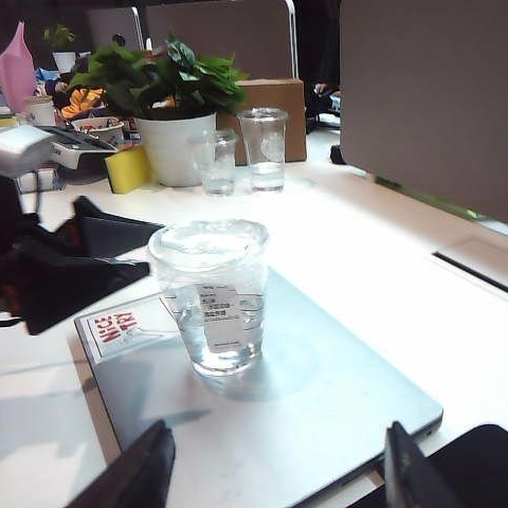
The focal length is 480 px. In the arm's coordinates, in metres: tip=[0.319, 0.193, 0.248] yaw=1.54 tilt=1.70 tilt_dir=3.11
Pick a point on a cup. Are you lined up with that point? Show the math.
Cup: pixel (212, 295)
Going straight down, the gripper lands: below the picture
Error right in the picture ~ -0.082 m
Error up in the picture ~ 0.260 m
Picture right, in the arm's axes = (cos(yaw), sin(yaw)) = (cos(1.54), sin(1.54)) = (0.031, 1.000)
Picture up, in the arm's axes = (-sin(yaw), cos(yaw)) = (-1.000, 0.031)
Move = error right * picture right + error up * picture up = -0.082 * (0.031, 1.000) + 0.260 * (-1.000, 0.031) = (-0.263, -0.074) m
New position = tip + move = (0.319, 0.193) + (-0.263, -0.074) = (0.056, 0.119) m
Distance to move = sqrt((-0.263)**2 + (-0.074)**2) = 0.273 m
Lined up (within 0.02 m)? 0.273 >= 0.02, so no
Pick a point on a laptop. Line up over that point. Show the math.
Laptop: pixel (329, 407)
Going straight down, the gripper lands: below the picture
Error right in the picture ~ 0.014 m
Error up in the picture ~ 0.234 m
Picture right, in the arm's axes = (cos(yaw), sin(yaw)) = (cos(1.54), sin(1.54)) = (0.031, 1.000)
Picture up, in the arm's axes = (-sin(yaw), cos(yaw)) = (-1.000, 0.031)
Move = error right * picture right + error up * picture up = 0.014 * (0.031, 1.000) + 0.234 * (-1.000, 0.031) = (-0.234, 0.021) m
New position = tip + move = (0.319, 0.193) + (-0.234, 0.021) = (0.085, 0.214) m
Distance to move = sqrt((-0.234)**2 + 0.021**2) = 0.235 m
Lined up before moving (within 0.02 m)? 0.235 >= 0.02, so no
